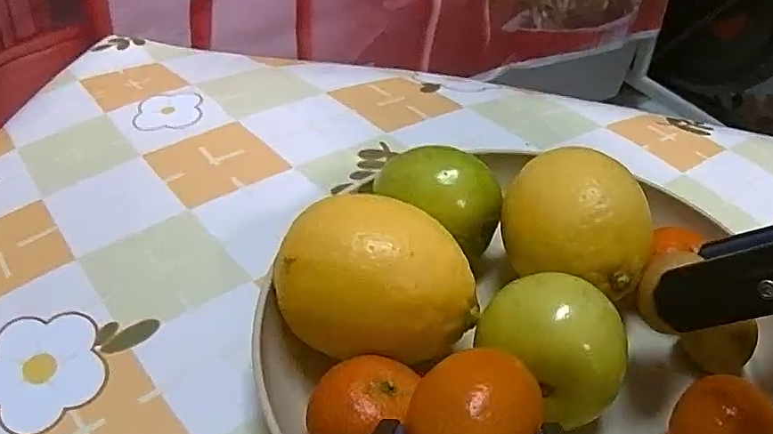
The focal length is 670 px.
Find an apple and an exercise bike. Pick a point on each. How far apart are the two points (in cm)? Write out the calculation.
Apple: at (556, 323), depth ≈ 19.0 cm
Exercise bike: at (744, 21), depth ≈ 119.0 cm
Offset in the image plane ≈ 75.4 cm
Depth offset = 119.0 - 19.0 = 100.0 cm
Total distance = √(offset in the image plane² + depth offset²) = √(75.4² + 100.0²) = 125.2 cm
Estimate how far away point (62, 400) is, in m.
0.199
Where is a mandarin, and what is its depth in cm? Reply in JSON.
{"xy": [476, 411], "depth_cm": 14.9}
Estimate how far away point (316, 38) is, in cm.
74.7
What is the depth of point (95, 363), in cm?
21.3
